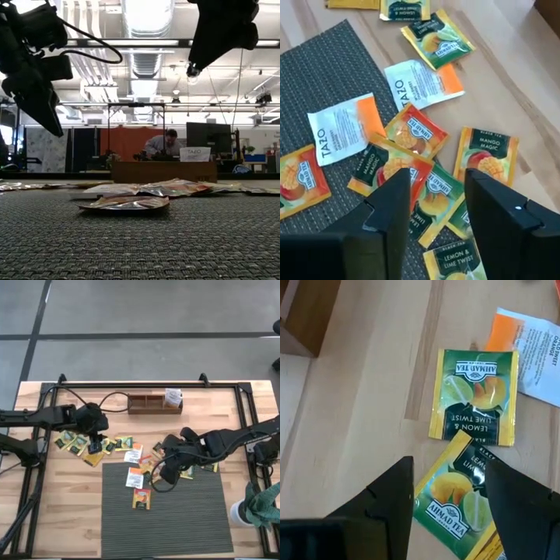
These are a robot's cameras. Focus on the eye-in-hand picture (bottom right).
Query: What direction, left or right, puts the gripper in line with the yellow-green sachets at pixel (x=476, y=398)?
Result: right
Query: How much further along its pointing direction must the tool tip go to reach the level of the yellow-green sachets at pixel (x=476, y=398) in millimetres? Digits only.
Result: 101
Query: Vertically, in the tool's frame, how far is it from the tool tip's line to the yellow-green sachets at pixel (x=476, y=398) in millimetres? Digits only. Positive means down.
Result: -6
